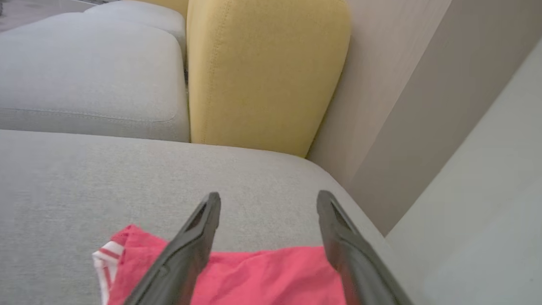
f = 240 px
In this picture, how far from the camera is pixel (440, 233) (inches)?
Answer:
~22.3 in
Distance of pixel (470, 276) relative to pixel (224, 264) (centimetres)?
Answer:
~56.6 cm
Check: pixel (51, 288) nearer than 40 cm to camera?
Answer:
yep
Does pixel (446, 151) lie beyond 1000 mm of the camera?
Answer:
nope
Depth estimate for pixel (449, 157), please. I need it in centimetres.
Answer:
~57.3 cm
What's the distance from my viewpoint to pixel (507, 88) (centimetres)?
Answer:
~49.7 cm
